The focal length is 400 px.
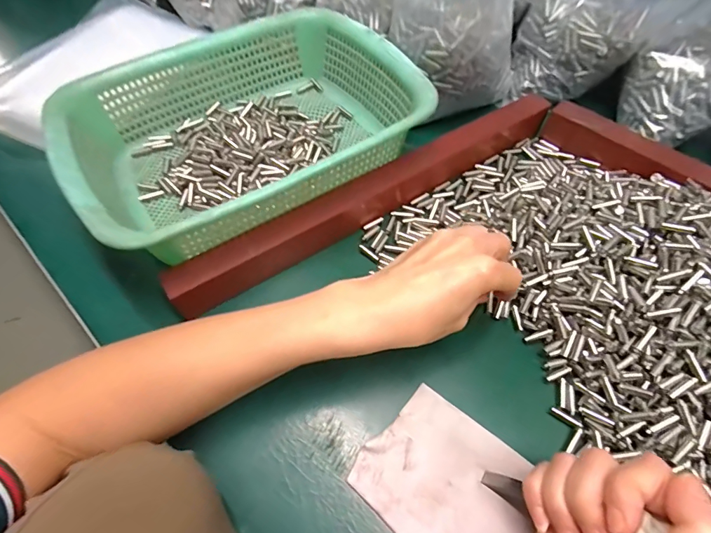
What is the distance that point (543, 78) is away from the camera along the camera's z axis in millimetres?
430

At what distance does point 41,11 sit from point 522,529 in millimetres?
973

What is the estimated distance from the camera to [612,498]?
0.602 ft

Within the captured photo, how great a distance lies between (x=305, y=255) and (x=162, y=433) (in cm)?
17.0

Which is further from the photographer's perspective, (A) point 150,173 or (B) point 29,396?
(A) point 150,173

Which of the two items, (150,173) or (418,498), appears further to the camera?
(150,173)

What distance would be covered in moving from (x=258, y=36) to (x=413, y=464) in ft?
1.380

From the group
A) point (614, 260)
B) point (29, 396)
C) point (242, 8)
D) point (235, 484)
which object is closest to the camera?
point (29, 396)

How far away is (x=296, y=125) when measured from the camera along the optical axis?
0.410 m

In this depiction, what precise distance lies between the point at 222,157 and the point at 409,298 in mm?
247

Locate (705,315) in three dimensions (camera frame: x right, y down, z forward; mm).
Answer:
(233, 32, 263)

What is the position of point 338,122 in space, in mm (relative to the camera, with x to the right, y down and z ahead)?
(-19, -156, 427)

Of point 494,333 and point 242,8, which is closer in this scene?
point 494,333

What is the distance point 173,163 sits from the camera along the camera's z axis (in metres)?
0.386

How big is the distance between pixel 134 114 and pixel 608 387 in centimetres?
46.7

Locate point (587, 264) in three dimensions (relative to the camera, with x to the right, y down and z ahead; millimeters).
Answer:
(173, -2, 294)

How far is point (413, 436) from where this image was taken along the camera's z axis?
265 mm

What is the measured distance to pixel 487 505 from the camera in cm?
24.5

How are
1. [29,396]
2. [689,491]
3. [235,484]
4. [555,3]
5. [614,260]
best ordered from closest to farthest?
[689,491]
[29,396]
[235,484]
[614,260]
[555,3]

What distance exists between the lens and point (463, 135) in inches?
14.87

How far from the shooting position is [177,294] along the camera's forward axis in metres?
0.282

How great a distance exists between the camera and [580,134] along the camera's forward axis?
393 millimetres

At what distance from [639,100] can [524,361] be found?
294 mm
